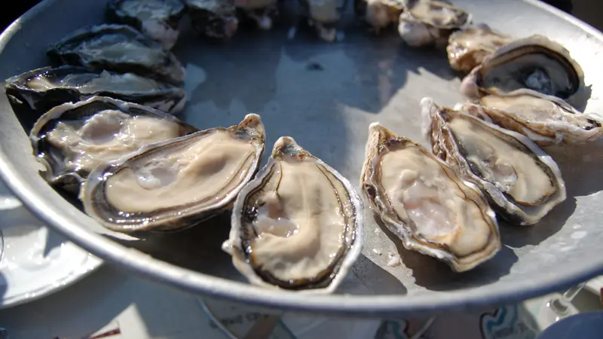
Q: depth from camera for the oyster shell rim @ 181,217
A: approximately 29.1 centimeters
